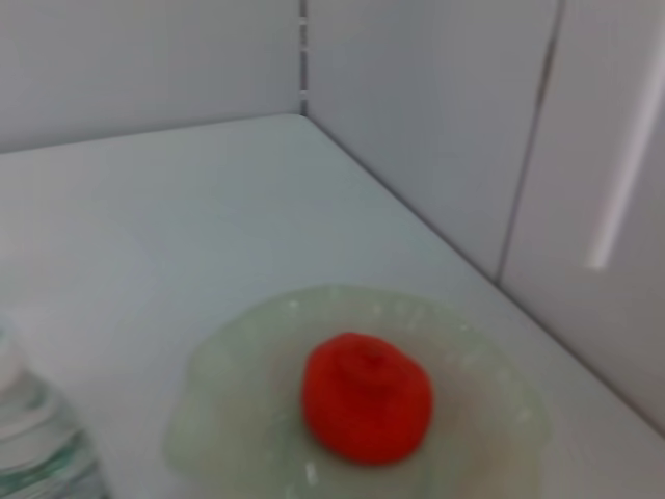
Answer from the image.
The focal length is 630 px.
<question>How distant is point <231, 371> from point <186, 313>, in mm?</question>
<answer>114 mm</answer>
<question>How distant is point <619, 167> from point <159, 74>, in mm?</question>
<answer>536 mm</answer>
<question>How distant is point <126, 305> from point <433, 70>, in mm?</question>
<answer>331 mm</answer>
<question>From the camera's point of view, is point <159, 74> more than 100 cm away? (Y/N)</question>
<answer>N</answer>
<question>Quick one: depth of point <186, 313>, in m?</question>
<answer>0.504 m</answer>
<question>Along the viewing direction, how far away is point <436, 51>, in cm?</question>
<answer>55.2 cm</answer>
